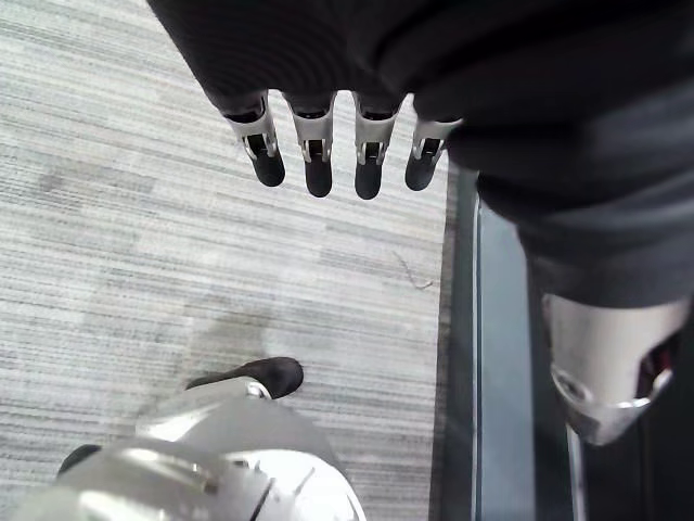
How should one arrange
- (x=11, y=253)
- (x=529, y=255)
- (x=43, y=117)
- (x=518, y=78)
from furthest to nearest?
(x=43, y=117) > (x=11, y=253) > (x=529, y=255) > (x=518, y=78)

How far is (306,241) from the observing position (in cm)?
63.1

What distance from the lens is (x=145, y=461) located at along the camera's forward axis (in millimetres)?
170

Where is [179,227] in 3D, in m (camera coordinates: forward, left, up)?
(0.579, 0.312, 0.075)

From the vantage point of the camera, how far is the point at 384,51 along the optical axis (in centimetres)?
6.3

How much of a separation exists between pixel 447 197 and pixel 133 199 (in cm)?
61.2

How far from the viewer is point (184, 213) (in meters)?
0.587

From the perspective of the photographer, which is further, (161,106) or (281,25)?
(161,106)

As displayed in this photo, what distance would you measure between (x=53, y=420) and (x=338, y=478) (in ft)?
1.666

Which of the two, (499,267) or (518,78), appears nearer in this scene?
(518,78)

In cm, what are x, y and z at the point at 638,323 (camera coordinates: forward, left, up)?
(7.2, -6.1, -1.2)

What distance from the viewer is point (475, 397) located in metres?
0.498

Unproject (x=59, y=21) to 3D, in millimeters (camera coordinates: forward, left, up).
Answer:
(614, 570, 474)

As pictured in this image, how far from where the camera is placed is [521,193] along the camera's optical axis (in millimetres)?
69

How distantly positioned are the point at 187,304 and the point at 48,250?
8.95 inches

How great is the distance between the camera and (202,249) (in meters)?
0.579

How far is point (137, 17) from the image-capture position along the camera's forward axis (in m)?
0.658

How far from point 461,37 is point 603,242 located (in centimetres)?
4.5

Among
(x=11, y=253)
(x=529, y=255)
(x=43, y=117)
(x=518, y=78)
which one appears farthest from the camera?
(x=43, y=117)

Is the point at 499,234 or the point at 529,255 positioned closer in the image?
the point at 529,255

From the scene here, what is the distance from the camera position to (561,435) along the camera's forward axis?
0.515 metres

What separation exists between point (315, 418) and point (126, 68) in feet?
2.403

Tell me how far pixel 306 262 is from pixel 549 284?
560 millimetres
